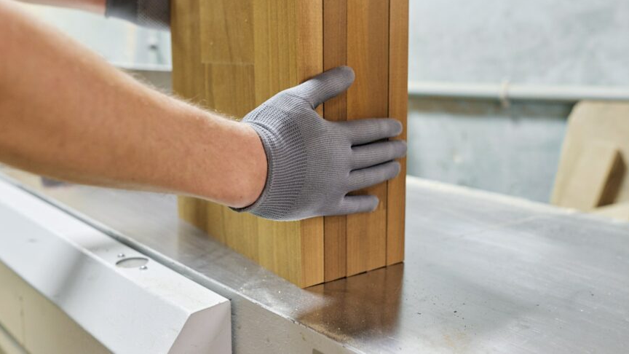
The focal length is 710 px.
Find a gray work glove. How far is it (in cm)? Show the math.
Pixel: (321, 153)
Edge pixels: (236, 209), (399, 122)
Size in pixels = sqrt((399 - 236)^2 + (209 - 122)^2) = 185 px
Physical size: about 19.5 cm
Distance = focal length * physical size / size in pixels = 710 * 19.5 / 185 = 74.8 cm
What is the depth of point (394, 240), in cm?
85.2
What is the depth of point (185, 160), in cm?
65.2
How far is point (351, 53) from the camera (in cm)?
80.3
